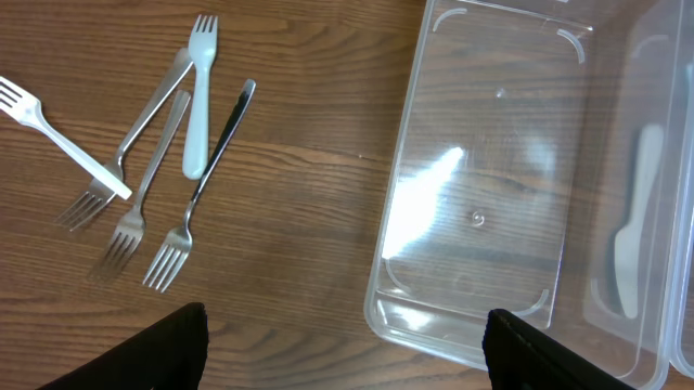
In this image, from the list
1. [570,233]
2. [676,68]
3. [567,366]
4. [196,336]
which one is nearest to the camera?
[567,366]

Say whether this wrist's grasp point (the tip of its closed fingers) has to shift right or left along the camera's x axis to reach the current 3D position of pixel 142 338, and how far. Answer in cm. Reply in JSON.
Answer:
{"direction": "left", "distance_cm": 4.1}

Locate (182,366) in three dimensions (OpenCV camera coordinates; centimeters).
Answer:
(-3.9, 4.0, 8.2)

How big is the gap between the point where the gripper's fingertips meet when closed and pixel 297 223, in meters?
0.222

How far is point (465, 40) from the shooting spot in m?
0.335

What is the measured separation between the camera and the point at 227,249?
30.9 cm

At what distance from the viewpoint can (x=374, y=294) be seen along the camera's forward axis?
0.304 meters

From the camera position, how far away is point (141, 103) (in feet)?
1.061

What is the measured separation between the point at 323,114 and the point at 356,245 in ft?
0.404

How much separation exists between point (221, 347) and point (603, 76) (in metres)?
0.428

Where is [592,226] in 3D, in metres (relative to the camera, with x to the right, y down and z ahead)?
(0.220, 0.028, 0.315)

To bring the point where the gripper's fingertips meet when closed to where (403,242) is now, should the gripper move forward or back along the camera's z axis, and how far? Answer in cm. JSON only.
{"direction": "forward", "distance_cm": 21.6}

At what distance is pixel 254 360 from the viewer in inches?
11.73

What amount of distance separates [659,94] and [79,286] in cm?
49.3

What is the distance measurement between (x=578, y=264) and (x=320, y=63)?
0.975ft

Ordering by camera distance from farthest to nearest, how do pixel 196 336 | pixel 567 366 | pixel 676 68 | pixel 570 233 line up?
pixel 570 233, pixel 676 68, pixel 196 336, pixel 567 366

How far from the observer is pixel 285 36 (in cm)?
33.3

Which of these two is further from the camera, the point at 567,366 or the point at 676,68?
the point at 676,68

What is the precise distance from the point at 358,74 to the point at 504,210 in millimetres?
183

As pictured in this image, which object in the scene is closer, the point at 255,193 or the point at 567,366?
the point at 567,366

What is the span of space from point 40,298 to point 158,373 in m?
0.327

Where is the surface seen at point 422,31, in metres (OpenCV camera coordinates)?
(0.070, -0.155, 0.332)

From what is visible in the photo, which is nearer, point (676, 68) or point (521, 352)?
point (521, 352)

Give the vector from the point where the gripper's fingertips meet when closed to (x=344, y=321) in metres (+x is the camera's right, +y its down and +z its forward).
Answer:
(-0.002, 0.074, 0.207)

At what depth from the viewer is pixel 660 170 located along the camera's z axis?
0.315 m

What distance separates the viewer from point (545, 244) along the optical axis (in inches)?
12.30

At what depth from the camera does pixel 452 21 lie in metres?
0.337
